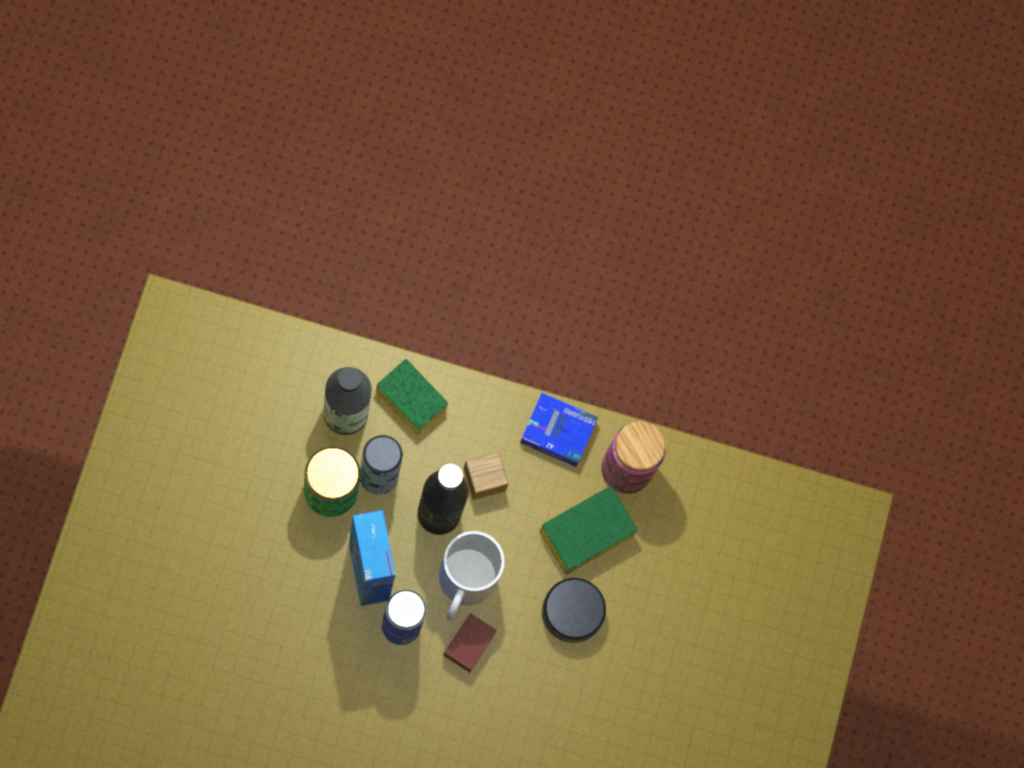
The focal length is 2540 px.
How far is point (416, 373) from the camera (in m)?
3.480
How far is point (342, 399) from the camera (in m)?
3.344
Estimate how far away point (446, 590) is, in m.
3.414
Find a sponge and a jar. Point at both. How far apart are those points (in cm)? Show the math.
Sponge: pixel (588, 530), depth ≈ 344.3 cm
Jar: pixel (633, 457), depth ≈ 336.7 cm
Gap across the image ≈ 11.6 cm
Depth gap = 344.3 - 336.7 = 7.6 cm
Straight-line distance = √(gap across the image² + depth gap²) = √(11.6² + 7.6²) = 13.9 cm
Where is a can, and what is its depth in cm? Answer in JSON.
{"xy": [380, 464], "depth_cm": 334.2}
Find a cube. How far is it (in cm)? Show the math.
Position in the image: (485, 475)
Edge pixels: (480, 457), (491, 494)
Size in the image = √((491 - 480)² + (494 - 457)²) = 39 px
Physical size ≈ 5.3 cm
Depth = focal length × physical size / size in the image = 2540 × 5.3 / 39 = 345.2 cm
